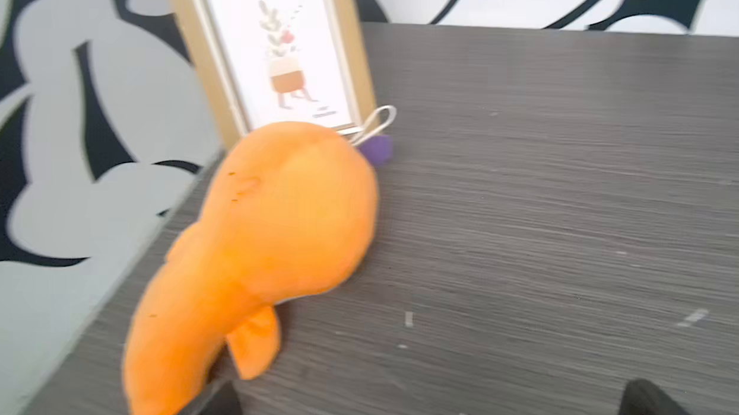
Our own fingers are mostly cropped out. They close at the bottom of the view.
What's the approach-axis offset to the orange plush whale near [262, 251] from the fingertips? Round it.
The orange plush whale near [262, 251] is 14 cm ahead.
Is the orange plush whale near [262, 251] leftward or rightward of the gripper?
Should be left.
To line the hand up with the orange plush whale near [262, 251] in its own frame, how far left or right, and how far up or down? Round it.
To center the orange plush whale near [262, 251] on the tool axis, the gripper moves 10 cm to the left and 6 cm down.
